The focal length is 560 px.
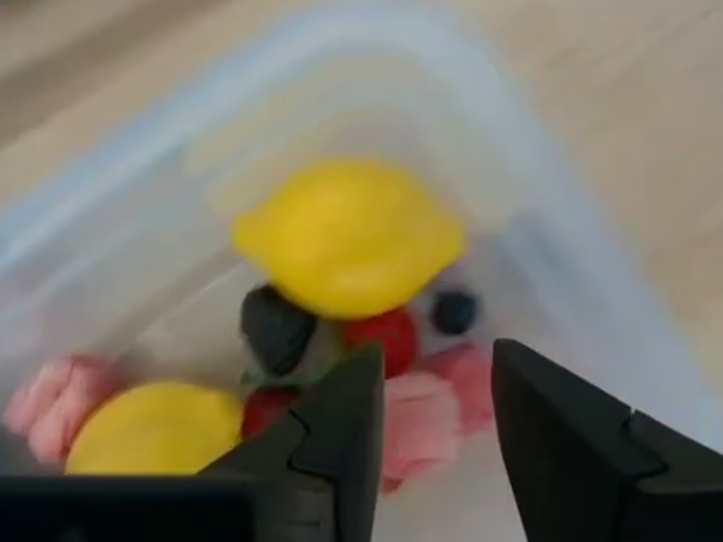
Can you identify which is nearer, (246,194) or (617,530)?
(617,530)

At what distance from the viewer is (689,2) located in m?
0.17

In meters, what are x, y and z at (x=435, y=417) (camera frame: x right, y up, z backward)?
(0.020, -0.040, -0.151)

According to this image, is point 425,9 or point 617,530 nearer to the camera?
point 617,530

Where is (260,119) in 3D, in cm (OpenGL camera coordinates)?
(-3.2, 4.8, -17.6)

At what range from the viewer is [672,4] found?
0.570 ft

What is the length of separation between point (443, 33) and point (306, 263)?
89 mm

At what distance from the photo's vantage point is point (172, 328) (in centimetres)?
18.0

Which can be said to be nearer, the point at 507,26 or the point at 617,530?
the point at 617,530

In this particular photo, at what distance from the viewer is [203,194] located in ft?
0.58

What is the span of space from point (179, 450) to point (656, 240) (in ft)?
0.52

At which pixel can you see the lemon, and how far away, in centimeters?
[347, 235], 14.3 centimeters

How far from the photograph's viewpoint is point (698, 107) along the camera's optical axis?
0.18 meters

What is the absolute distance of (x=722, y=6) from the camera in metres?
0.17

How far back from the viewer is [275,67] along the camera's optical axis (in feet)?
0.57

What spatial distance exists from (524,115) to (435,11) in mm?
43

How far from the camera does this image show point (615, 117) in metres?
0.18

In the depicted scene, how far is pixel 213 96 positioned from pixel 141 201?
40 millimetres
